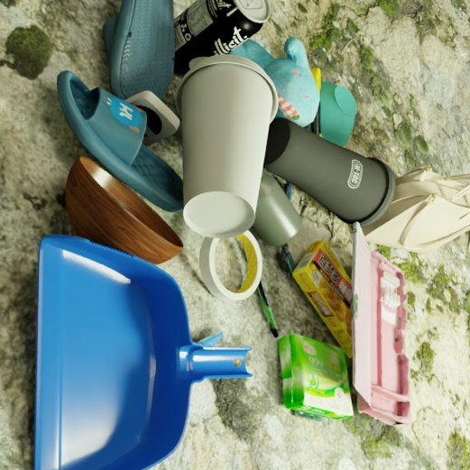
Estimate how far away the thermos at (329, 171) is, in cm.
116.9
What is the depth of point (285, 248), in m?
1.134
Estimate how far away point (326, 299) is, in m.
1.127
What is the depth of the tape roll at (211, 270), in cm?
102.1
